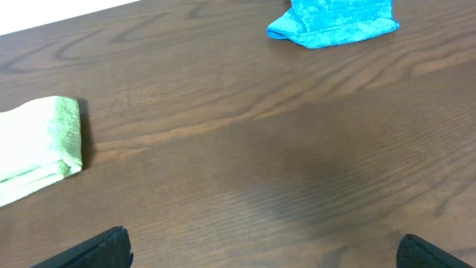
Operator: Should you shift left or right to be lined up with the cloth seen at column 37, row 143? Return JSON.
Robot: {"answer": "left"}
Operator: how far till the fingertips are even with the cloth seen at column 37, row 143
[m] Return JSON.
Robot: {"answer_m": 0.220}
